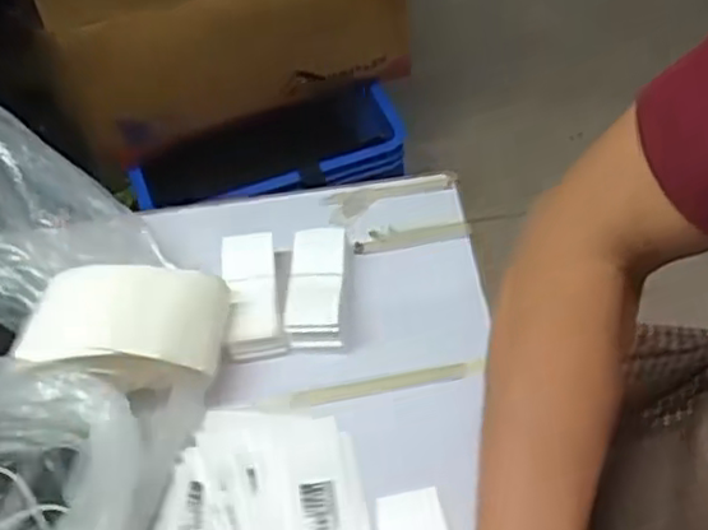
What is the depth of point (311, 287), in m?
0.474
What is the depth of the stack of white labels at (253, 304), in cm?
48.8
